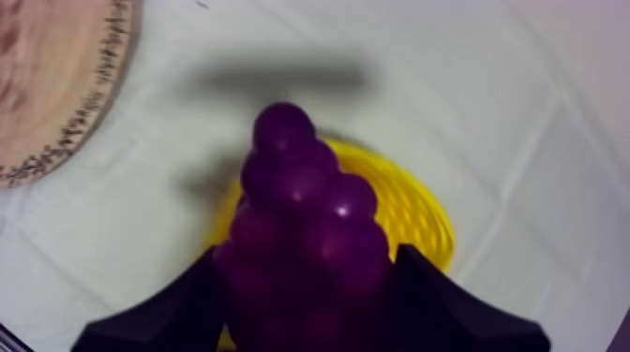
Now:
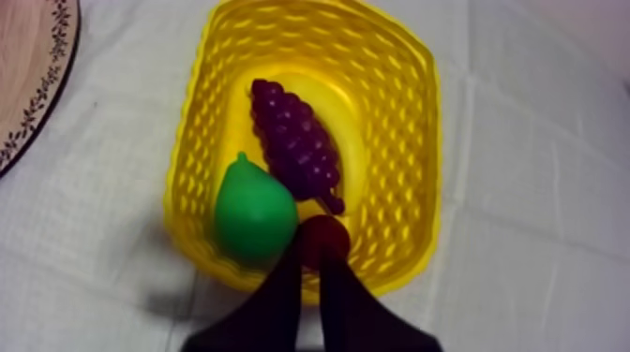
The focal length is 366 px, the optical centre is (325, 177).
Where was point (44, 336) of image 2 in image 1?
[57, 318]
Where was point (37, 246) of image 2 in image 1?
[61, 253]
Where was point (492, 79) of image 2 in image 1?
[526, 215]
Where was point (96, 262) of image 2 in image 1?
[110, 283]
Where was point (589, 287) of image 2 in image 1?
out of view
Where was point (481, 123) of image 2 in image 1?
[491, 258]
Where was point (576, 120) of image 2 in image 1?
[587, 267]
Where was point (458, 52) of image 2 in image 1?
[507, 181]
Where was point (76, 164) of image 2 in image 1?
[105, 197]
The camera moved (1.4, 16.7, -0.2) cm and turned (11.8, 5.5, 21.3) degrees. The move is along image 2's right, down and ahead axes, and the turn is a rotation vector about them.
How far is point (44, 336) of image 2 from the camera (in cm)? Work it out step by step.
Match in image 1: (57, 318)
Lens distortion: too large to triangulate
Depth ≈ 22.2 cm
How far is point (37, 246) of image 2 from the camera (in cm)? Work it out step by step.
Match in image 1: (61, 253)
Lens distortion: too large to triangulate
Depth ≈ 23.7 cm
